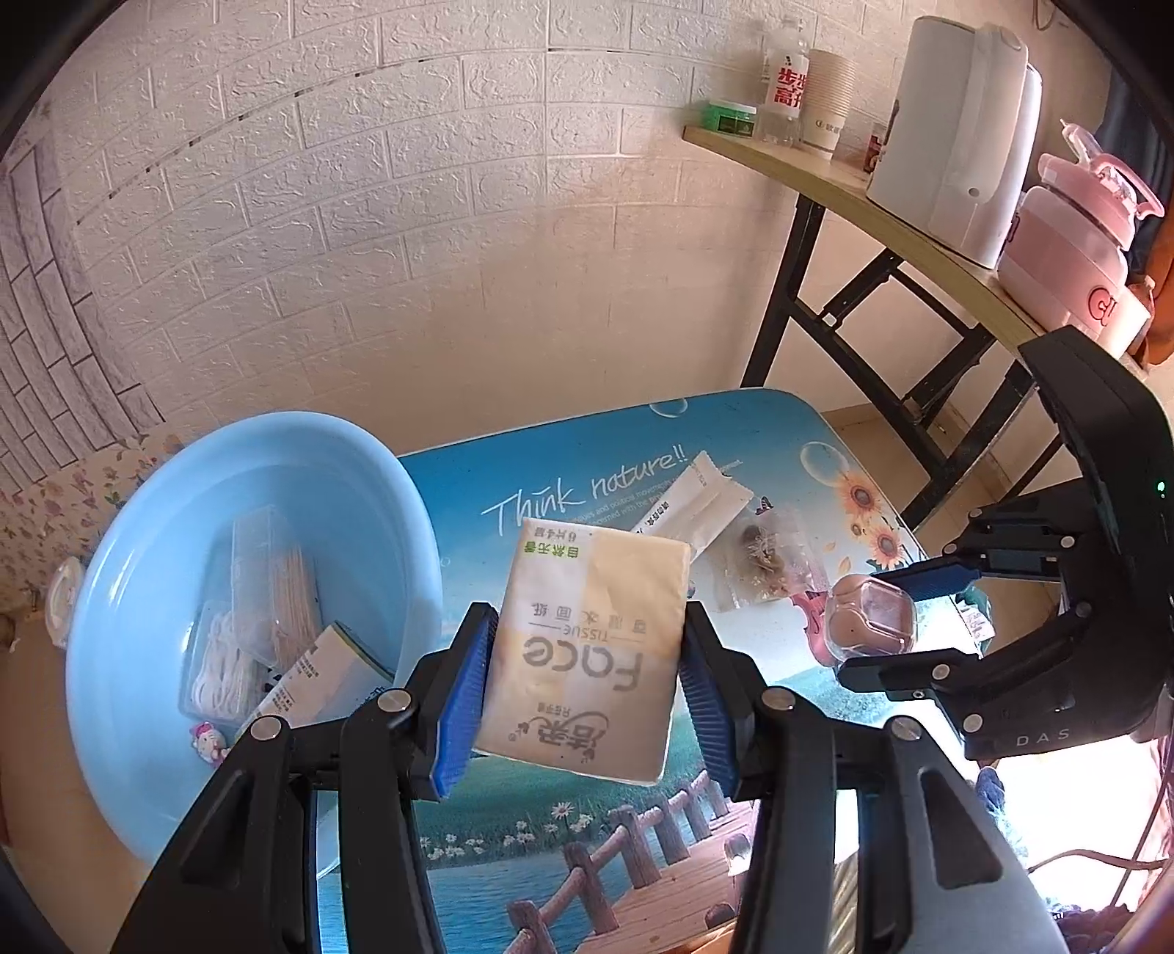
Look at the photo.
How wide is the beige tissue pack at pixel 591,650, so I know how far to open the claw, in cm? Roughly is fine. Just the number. 4
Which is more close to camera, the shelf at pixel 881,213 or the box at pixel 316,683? box
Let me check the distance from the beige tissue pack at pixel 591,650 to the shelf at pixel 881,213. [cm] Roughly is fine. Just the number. 39
